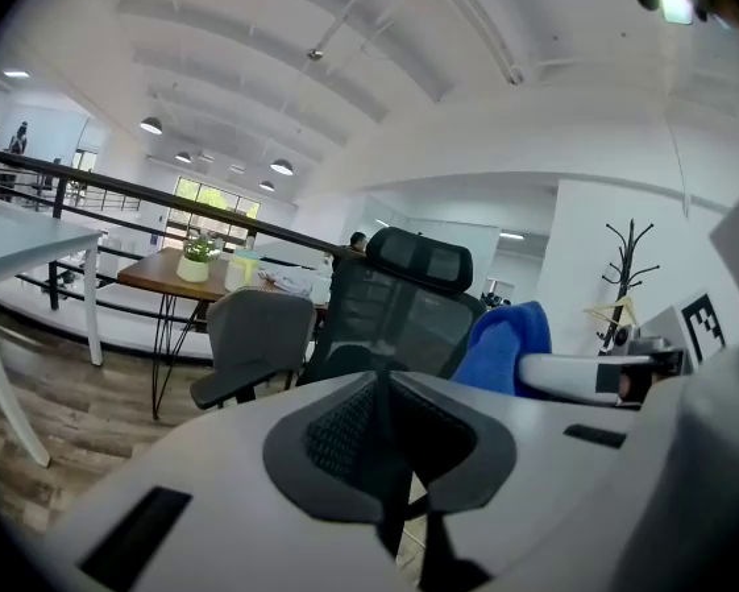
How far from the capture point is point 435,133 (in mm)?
1990

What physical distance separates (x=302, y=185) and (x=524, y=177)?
5.888 metres

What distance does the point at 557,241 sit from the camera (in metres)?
1.065

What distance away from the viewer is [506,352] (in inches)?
4.59

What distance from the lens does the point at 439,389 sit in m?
0.084

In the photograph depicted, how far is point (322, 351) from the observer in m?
0.659

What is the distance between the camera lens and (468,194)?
10.675 ft

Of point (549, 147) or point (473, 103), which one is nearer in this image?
point (549, 147)

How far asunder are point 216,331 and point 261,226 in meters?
0.792

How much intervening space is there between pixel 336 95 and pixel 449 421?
4.140 m

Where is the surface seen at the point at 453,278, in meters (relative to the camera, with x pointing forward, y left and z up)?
(0.586, -0.263, 0.051)

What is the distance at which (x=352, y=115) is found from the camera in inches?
111.52

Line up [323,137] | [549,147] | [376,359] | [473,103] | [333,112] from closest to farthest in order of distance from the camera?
[376,359] → [549,147] → [473,103] → [333,112] → [323,137]

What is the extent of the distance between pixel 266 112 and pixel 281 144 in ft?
3.432

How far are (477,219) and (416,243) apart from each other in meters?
3.522

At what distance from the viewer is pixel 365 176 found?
10.173ft

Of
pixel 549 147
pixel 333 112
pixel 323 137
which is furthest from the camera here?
pixel 323 137

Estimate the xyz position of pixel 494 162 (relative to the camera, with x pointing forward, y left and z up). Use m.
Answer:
(1.423, -1.179, 1.241)

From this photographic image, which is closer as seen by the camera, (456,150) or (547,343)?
(547,343)

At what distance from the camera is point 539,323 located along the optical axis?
0.118 meters

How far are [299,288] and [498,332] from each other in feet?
3.068

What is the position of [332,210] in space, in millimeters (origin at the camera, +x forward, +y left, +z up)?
(4199, 850, 1920)
